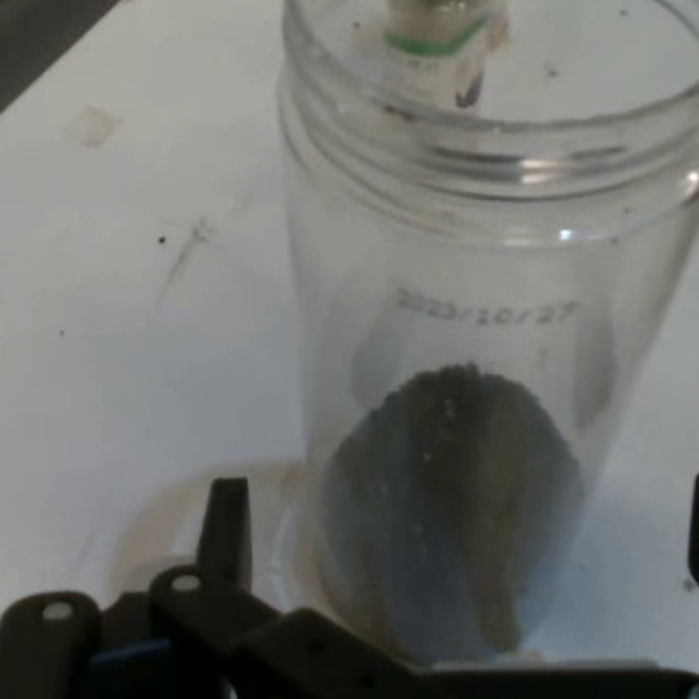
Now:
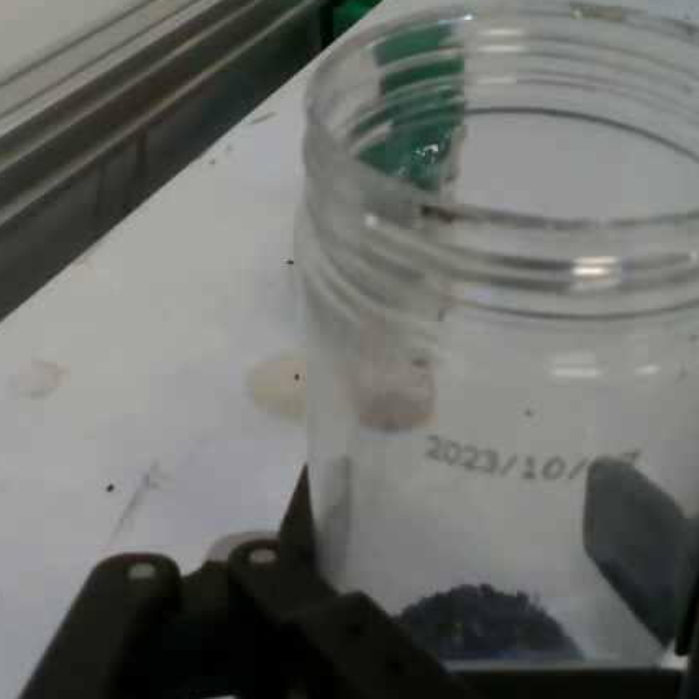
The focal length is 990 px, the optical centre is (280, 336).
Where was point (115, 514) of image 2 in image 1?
[166, 266]
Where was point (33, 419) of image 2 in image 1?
[88, 169]
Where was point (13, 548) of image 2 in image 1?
[76, 293]
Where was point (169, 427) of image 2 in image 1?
[217, 182]
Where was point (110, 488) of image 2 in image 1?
[162, 240]
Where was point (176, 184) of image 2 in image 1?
out of view
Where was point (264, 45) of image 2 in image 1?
out of view
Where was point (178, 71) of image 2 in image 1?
out of view
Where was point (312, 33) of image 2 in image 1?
out of view
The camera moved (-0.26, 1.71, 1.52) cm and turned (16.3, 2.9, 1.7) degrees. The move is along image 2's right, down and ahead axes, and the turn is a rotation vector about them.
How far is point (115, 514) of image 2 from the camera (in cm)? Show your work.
In image 1: (166, 266)
Lens distortion: small
Corrected for the turn = (166, 266) rotated by (-16.3, -2.9, -1.7) degrees = (114, 556)
Parallax in y = 556 - 514 = 42 px
Pixels from centre = 556 - 336 = 220 px
Depth = (focal length * move down - pixels from centre * move ahead) / parallax = (990 * 1.71 - 220 * 1.52) / 42 = (1692.9 - 334.4) / 42 = 1358.5 / 42 = 32.3 cm
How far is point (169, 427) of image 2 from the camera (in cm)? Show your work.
In image 1: (217, 182)
Lens distortion: small
Corrected for the turn = (217, 182) rotated by (-16.3, -2.9, -1.7) degrees = (166, 468)
Parallax in y = 468 - 427 = 41 px
Pixels from centre = 468 - 336 = 132 px
Depth = (focal length * move down - pixels from centre * move ahead) / parallax = (990 * 1.71 - 132 * 1.52) / 41 = (1692.9 - 200.64) / 41 = 1492.26 / 41 = 36.4 cm
